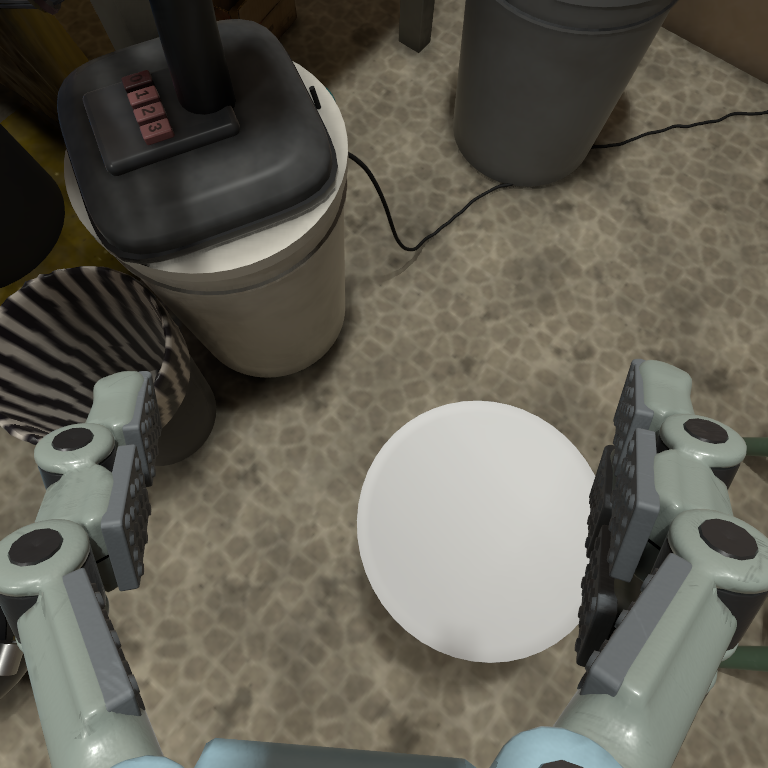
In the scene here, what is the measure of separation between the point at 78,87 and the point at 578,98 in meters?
0.64

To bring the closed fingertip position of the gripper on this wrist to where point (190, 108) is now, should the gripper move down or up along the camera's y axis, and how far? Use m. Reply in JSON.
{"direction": "up", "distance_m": 0.257}

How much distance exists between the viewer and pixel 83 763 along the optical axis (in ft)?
0.22

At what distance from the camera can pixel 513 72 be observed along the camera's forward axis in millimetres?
766

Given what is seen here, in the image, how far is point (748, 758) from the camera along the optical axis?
71.7 cm

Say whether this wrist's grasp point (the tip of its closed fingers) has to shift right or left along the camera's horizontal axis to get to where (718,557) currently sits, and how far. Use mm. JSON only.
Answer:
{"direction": "right", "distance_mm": 48}

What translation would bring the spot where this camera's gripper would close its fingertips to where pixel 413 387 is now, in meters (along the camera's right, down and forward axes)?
(0.047, -0.003, 0.720)

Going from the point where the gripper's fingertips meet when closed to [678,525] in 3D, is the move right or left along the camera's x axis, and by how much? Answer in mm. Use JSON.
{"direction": "right", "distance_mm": 46}

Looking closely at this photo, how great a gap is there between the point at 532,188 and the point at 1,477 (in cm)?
98.0

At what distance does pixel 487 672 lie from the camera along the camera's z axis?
29.24 inches

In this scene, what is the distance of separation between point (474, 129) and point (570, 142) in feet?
0.51

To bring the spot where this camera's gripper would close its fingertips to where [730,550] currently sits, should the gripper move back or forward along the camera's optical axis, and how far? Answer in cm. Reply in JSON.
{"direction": "back", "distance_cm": 6.7}

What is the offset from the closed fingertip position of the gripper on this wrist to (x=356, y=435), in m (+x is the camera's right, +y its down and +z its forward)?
(-0.041, 0.070, 0.695)

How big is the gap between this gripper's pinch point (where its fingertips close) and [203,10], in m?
0.42

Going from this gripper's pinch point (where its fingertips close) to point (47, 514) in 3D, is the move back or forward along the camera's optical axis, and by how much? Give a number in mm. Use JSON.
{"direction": "back", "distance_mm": 44}

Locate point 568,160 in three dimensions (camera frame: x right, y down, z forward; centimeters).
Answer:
(31.2, -37.8, 93.0)

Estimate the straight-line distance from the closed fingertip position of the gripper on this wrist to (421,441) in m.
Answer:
0.43

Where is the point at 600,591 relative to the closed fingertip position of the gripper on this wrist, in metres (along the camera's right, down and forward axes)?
(0.042, 0.031, -0.041)

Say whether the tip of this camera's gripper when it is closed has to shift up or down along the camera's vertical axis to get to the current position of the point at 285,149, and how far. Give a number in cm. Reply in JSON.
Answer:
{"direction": "up", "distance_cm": 22.3}

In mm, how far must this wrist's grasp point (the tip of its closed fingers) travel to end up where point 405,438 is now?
429
